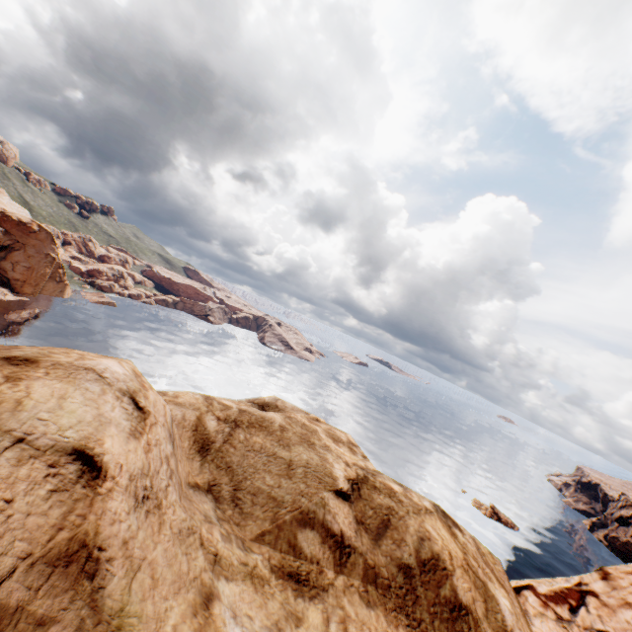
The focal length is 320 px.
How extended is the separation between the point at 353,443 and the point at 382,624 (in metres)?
2.81

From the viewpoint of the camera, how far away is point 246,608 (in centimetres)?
255

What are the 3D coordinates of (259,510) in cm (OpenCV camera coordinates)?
(-67, 230, 374)

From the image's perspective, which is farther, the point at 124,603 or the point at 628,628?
the point at 628,628

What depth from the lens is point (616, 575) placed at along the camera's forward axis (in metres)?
46.0

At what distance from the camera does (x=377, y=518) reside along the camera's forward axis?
13.2 ft

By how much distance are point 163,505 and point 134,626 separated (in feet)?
3.12

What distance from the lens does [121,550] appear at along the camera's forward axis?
218 cm

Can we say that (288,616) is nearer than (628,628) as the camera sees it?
Yes

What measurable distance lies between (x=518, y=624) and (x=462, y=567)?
727 mm

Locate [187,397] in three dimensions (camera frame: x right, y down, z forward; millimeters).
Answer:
(-2195, 1388, 5383)

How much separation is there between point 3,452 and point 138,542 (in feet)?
3.62

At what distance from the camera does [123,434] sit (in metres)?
2.79

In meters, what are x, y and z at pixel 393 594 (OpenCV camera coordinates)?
(0.81, 2.91, 3.30)

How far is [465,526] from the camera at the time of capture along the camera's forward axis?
6569 cm

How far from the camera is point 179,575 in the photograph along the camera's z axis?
2.38 meters

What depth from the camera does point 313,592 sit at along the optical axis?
3029mm

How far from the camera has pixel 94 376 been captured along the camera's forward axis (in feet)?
9.97

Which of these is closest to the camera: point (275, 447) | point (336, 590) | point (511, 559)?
point (336, 590)

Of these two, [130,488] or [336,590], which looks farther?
[336,590]

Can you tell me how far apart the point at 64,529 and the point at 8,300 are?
108 meters

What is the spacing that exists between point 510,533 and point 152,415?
9489 cm

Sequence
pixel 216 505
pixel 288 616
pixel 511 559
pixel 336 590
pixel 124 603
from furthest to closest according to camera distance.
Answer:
pixel 511 559
pixel 216 505
pixel 336 590
pixel 288 616
pixel 124 603
